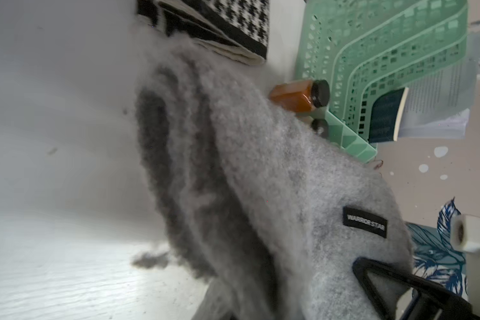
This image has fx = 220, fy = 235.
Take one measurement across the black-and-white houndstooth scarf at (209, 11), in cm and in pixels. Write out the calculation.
Physical span: about 18.1 cm
Edges: (137, 9), (268, 13)
Apparent span = sqrt((268 - 137)^2 + (13 - 9)^2) = 131 px
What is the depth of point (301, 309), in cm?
7.2
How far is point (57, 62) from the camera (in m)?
0.198
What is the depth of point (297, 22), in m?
0.472
